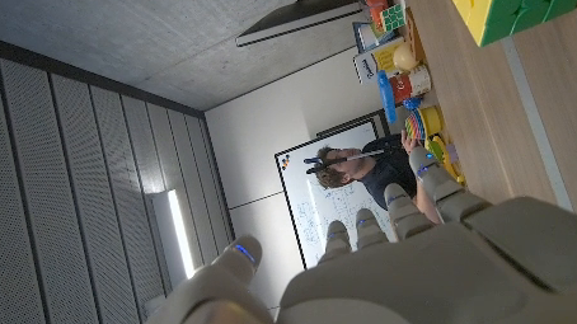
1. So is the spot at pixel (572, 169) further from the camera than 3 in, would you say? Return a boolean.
True
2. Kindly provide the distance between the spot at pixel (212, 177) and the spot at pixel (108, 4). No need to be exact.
Somewhere around 139 cm.
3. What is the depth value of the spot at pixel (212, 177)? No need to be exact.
I'd say 249 cm.
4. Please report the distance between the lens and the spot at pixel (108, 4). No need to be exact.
Around 134 cm.
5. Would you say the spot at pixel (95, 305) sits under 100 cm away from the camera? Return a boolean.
False
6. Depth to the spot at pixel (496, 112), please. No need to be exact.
29 cm, roughly.
